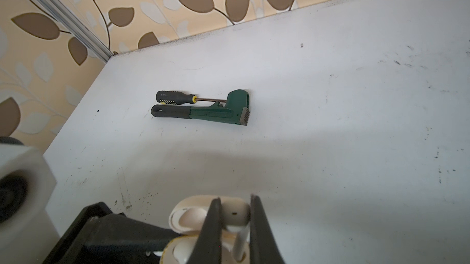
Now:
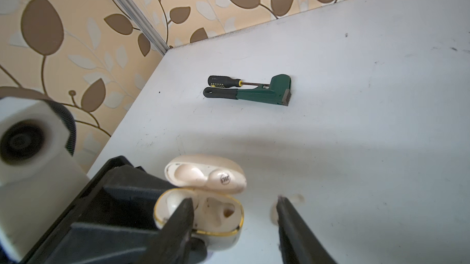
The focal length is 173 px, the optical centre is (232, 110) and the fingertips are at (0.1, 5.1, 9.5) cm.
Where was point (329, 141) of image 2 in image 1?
[291, 167]
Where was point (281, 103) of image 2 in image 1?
[239, 123]
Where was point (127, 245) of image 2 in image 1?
out of view
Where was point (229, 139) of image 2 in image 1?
[182, 169]
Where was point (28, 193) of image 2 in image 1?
out of view
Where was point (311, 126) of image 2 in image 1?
[272, 149]
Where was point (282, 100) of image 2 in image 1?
[240, 120]
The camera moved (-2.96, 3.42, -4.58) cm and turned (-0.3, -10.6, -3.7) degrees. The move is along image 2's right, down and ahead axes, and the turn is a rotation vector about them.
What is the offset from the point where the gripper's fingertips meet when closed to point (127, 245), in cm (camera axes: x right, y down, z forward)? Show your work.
Match in image 1: out of view, so can't triangulate
Depth by eye ≈ 10.0 cm
Right of the camera ≈ -6.1 cm
Down from the camera ≈ 7.3 cm
From the fingertips = (right, down, depth) - fingertips = (-6.1, 7.3, 10.0) - (0.1, 5.1, 9.5) = (-6.2, 2.2, 0.5) cm
Is that point where the fingertips would close? no
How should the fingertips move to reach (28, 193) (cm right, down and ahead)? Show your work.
Match in image 1: out of view, so can't triangulate
Depth by eye ≈ 10.7 cm
Right of the camera ≈ -12.6 cm
Down from the camera ≈ 4.8 cm
From the fingertips = (right, down, depth) - fingertips = (-12.6, 4.8, 10.7) - (0.1, 5.1, 9.5) = (-12.7, -0.3, 1.2) cm
Is that point where the fingertips would close? no
